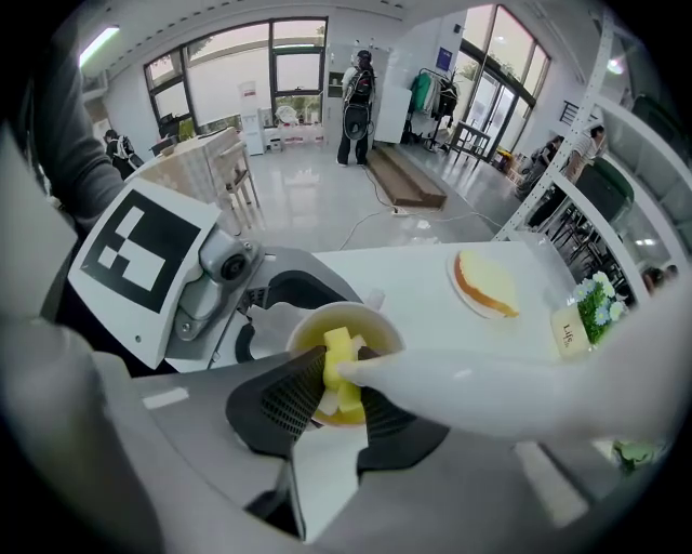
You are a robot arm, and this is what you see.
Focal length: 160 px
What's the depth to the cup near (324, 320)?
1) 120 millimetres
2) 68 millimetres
1
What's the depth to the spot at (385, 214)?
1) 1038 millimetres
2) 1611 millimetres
2
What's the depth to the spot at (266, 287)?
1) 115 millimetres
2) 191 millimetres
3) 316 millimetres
1
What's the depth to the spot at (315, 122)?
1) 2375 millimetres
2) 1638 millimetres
1
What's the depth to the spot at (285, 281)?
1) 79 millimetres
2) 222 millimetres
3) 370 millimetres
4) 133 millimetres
4
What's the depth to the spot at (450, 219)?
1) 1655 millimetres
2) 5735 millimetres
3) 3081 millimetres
1
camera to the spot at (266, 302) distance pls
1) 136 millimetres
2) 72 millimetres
1
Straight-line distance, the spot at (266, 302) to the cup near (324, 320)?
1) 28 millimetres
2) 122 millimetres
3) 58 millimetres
3
